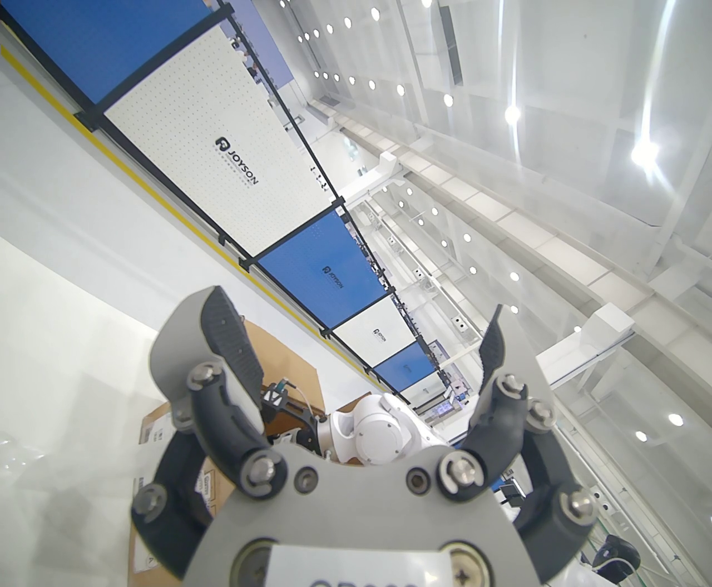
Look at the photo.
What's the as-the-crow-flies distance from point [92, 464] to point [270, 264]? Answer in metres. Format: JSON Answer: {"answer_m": 2.6}
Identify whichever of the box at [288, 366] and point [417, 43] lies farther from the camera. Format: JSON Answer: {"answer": "point [417, 43]"}
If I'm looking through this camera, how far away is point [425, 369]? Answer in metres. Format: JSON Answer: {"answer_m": 5.4}
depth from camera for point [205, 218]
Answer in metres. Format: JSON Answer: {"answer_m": 2.3}
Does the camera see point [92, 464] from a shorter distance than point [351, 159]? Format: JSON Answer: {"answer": true}
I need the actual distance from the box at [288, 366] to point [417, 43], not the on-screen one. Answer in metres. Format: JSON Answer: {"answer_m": 9.0}
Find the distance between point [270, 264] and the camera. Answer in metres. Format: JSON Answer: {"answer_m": 2.8}
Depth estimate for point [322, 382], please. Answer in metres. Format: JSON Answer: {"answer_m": 2.8}
